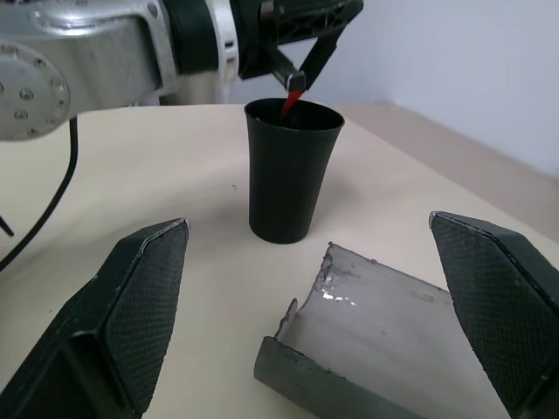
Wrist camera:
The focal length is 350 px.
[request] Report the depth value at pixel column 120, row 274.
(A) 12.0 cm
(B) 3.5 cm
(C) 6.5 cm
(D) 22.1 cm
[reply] (C)
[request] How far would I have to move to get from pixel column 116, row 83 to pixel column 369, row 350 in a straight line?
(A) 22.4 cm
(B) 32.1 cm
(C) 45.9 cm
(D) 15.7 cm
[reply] (A)
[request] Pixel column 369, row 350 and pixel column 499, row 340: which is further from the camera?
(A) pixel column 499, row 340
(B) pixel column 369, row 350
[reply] (B)
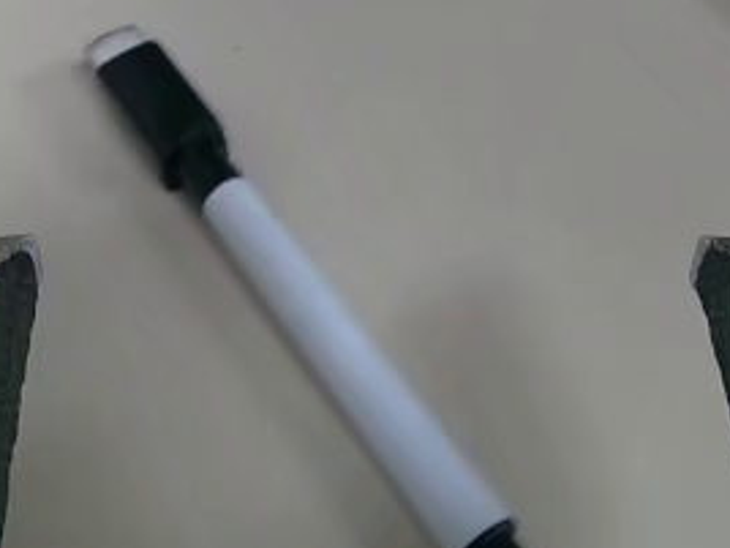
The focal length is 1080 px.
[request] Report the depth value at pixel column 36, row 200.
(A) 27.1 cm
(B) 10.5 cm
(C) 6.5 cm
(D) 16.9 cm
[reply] (D)
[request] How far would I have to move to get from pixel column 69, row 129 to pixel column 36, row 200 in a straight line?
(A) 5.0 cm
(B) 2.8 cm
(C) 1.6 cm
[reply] (C)
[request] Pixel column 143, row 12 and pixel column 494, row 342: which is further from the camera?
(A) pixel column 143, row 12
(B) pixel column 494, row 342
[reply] (A)
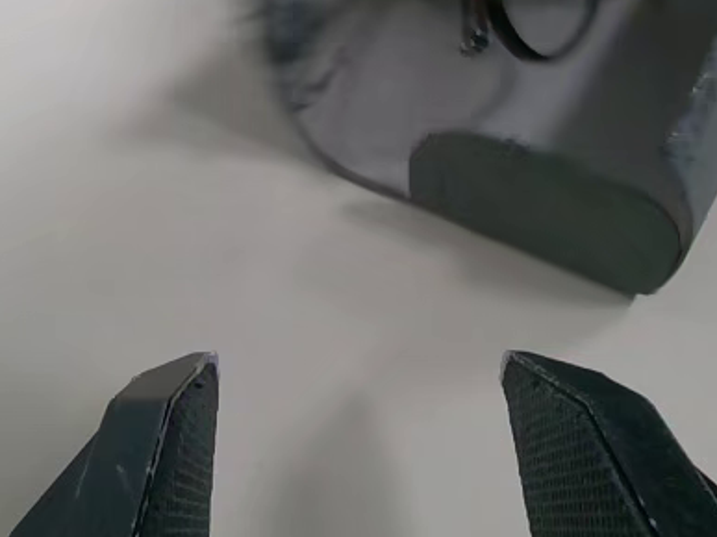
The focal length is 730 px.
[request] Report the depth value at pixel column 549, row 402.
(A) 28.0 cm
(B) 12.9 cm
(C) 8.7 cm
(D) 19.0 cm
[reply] (C)
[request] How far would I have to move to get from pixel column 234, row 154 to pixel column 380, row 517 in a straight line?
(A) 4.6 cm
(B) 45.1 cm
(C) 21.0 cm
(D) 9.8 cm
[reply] (D)
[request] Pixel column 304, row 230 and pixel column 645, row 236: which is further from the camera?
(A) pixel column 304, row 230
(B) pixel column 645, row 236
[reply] (A)
